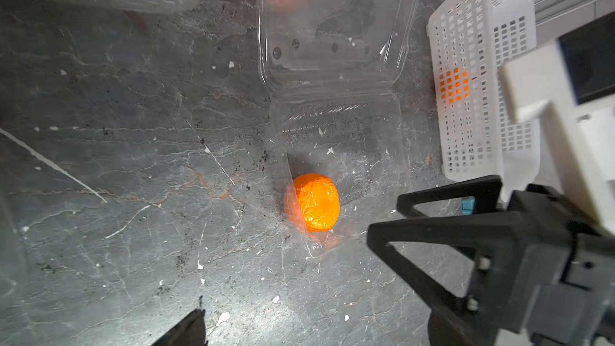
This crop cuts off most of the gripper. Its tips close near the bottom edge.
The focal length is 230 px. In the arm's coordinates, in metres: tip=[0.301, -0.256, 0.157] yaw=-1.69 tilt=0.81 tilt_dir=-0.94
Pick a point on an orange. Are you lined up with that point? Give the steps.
Orange: pixel (316, 192)
Where the gripper would land if lowered straight down: (224, 261)
Gap right in the image: about 0.072 m
Gap up in the image: about 0.060 m
Image right, in the arm's axes = (cos(yaw), sin(yaw)) = (cos(-1.69), sin(-1.69)) = (-0.119, -0.993)
Image up, in the arm's axes = (-sin(yaw), cos(yaw)) = (0.993, -0.119)
Move = gap right * image right + gap up * image up = 0.072 * (-0.119, -0.993) + 0.060 * (0.993, -0.119) = (0.051, -0.079) m
Target = tip + move = (0.301, -0.256) + (0.051, -0.079) = (0.352, -0.335) m
Distance to move = sqrt(0.051^2 + (-0.079)^2) = 0.094 m
Lined up (within 0.02 m)? 0.094 >= 0.02, so no
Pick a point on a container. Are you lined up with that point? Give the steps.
Container: pixel (332, 46)
Where the gripper would land if lowered straight down: (224, 261)
Gap right in the image: about 0.120 m
Gap up in the image: about 0.230 m
Image right, in the arm's axes = (cos(yaw), sin(yaw)) = (cos(-1.69), sin(-1.69)) = (-0.119, -0.993)
Image up, in the arm's axes = (-sin(yaw), cos(yaw)) = (0.993, -0.119)
Move = gap right * image right + gap up * image up = 0.120 * (-0.119, -0.993) + 0.230 * (0.993, -0.119) = (0.214, -0.147) m
Target = tip + move = (0.301, -0.256) + (0.214, -0.147) = (0.515, -0.403) m
Distance to move = sqrt(0.214^2 + (-0.147)^2) = 0.260 m
Lined up (within 0.02 m)? 0.260 >= 0.02, so no
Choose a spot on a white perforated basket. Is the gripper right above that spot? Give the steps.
White perforated basket: pixel (480, 33)
Where the gripper would land if lowered straight down: (224, 261)
Gap right in the image: about 0.320 m
Gap up in the image: about 0.279 m
Image right, in the arm's axes = (cos(yaw), sin(yaw)) = (cos(-1.69), sin(-1.69)) = (-0.119, -0.993)
Image up, in the arm's axes = (-sin(yaw), cos(yaw)) = (0.993, -0.119)
Move = gap right * image right + gap up * image up = 0.320 * (-0.119, -0.993) + 0.279 * (0.993, -0.119) = (0.239, -0.351) m
Target = tip + move = (0.301, -0.256) + (0.239, -0.351) = (0.540, -0.607) m
Distance to move = sqrt(0.239^2 + (-0.351)^2) = 0.425 m
Lined up (within 0.02 m)? 0.425 >= 0.02, so no
